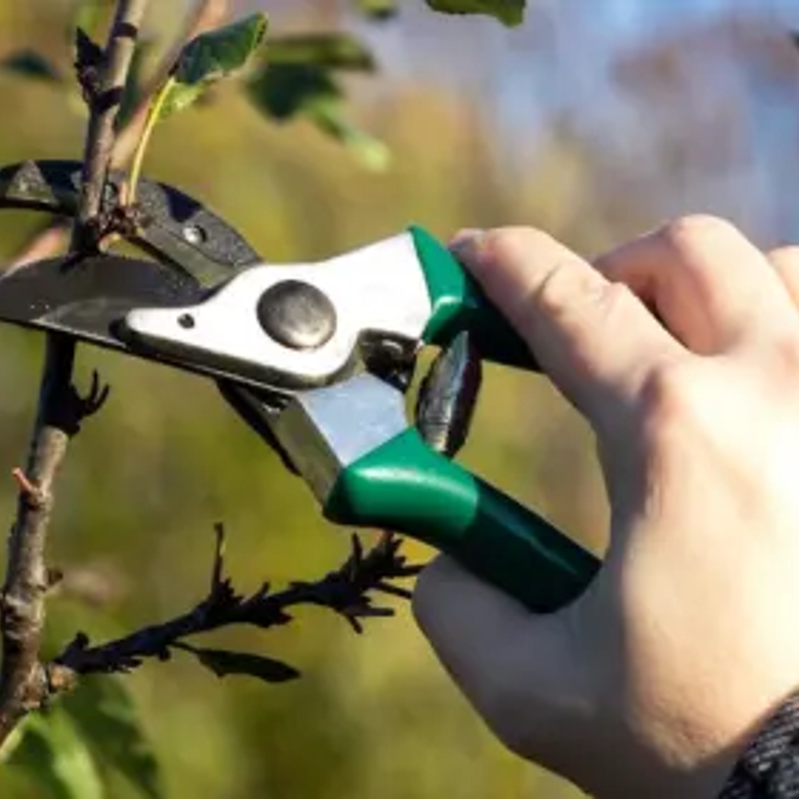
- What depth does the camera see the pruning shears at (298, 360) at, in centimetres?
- I'd say 70.1 centimetres.
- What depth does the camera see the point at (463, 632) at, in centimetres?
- I'd say 67.1 centimetres.
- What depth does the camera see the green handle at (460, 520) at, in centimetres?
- I'd say 68.4 centimetres.
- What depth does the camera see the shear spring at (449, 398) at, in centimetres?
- I'd say 70.7 centimetres.
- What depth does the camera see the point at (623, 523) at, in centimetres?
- I'd say 64.3 centimetres.
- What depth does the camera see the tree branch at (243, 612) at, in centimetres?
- I'd say 67.9 centimetres.
